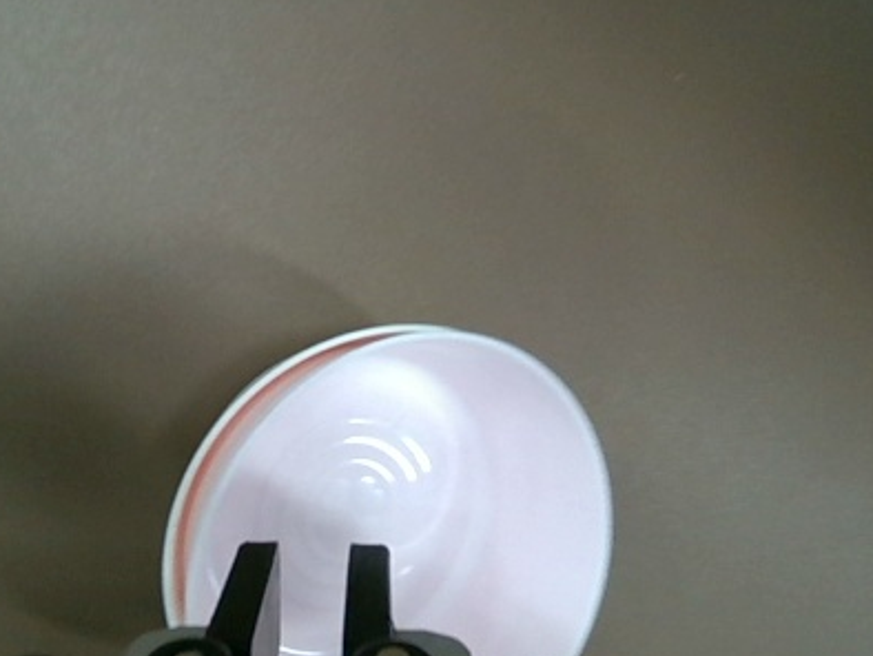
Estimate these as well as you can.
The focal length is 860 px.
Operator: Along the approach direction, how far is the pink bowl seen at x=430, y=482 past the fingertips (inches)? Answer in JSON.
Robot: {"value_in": 3.9}
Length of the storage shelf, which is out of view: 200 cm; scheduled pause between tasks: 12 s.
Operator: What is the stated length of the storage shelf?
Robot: The stated length of the storage shelf is 200 cm.
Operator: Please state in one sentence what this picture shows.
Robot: The picture shows a pale bowl nested inside another bowl on a plain brownish surface, with two dark gripper fingers in front of them.
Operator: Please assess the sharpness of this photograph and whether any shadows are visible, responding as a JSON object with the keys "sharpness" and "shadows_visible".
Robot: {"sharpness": "somewhat soft", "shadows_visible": true}
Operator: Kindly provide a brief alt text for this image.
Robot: Nested bowls beneath robotic gripper fingers
